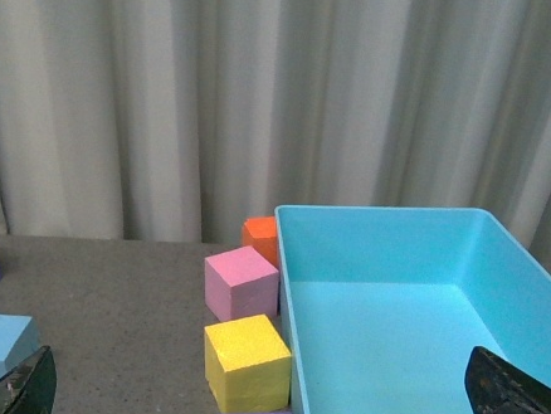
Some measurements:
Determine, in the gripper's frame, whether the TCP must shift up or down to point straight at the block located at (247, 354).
Move the gripper down.
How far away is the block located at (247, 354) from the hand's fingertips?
I estimate 32.4 centimeters.
